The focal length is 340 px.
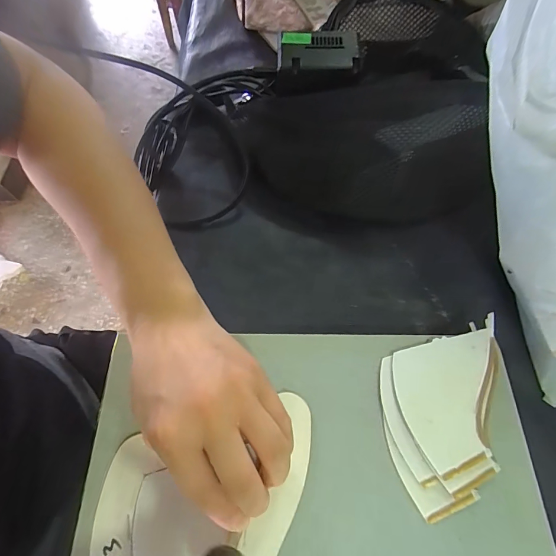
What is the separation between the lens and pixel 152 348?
0.206 meters

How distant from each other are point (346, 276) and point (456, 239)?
0.346ft

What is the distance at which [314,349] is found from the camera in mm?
253

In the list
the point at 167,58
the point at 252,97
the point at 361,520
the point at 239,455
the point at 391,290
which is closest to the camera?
the point at 239,455

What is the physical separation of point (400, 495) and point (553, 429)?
0.449ft

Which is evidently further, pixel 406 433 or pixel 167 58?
pixel 167 58

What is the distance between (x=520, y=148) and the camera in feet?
0.780

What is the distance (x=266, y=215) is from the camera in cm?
32.7

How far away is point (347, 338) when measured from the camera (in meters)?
0.258

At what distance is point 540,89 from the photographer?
0.227 metres

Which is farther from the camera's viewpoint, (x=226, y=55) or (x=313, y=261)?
(x=226, y=55)

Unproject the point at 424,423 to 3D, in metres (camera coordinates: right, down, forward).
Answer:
(0.097, 0.096, 0.224)

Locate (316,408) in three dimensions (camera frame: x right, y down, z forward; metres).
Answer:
(0.026, 0.090, 0.236)

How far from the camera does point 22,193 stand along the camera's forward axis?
1153 millimetres

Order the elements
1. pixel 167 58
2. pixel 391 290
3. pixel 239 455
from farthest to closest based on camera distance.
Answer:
pixel 167 58, pixel 391 290, pixel 239 455

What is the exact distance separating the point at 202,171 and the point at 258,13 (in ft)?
0.709

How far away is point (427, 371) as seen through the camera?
24.3cm

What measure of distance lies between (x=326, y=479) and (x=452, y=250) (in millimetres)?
217

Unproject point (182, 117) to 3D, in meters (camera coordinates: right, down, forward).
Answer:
(-0.095, -0.159, 0.338)

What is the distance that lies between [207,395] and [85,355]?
0.255 metres

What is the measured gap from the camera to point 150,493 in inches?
8.32

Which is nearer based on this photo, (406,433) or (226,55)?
(406,433)
